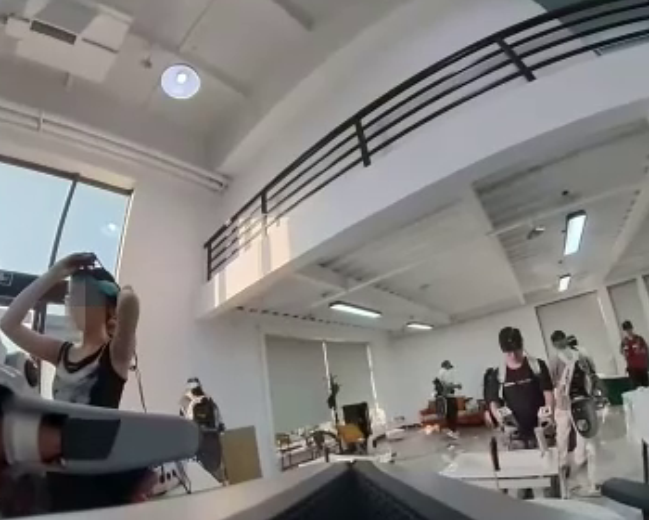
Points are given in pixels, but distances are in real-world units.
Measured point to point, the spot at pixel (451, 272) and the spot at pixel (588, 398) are 246 centimeters apart.
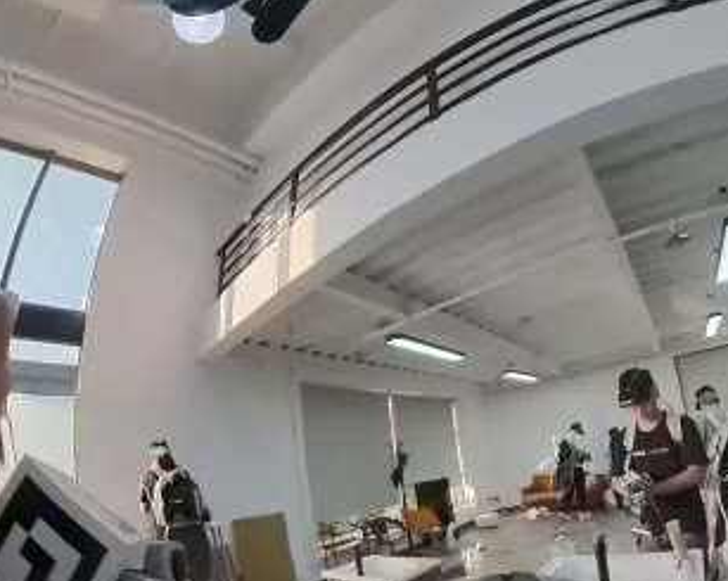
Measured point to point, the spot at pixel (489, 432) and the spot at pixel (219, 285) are 429 centimeters apart.
